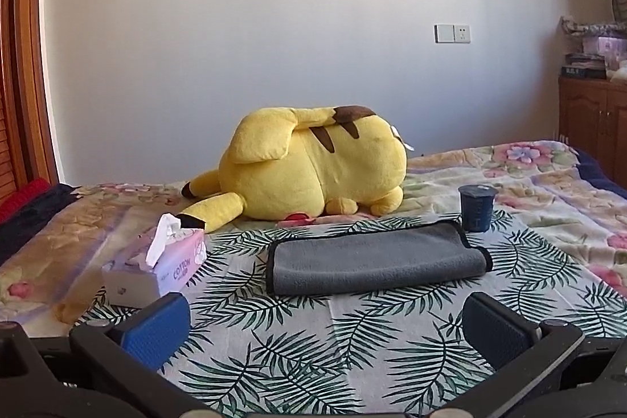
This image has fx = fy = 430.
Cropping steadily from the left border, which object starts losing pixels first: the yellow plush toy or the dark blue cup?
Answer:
The yellow plush toy.
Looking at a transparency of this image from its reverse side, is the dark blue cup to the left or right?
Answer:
Left.
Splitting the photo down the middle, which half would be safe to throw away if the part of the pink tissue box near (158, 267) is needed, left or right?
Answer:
Right.
